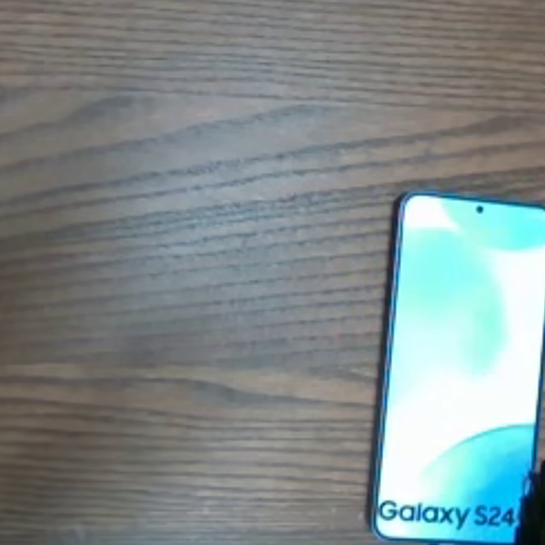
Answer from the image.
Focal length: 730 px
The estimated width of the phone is 7.4 centimeters.
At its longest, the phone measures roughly 15.8 centimeters.
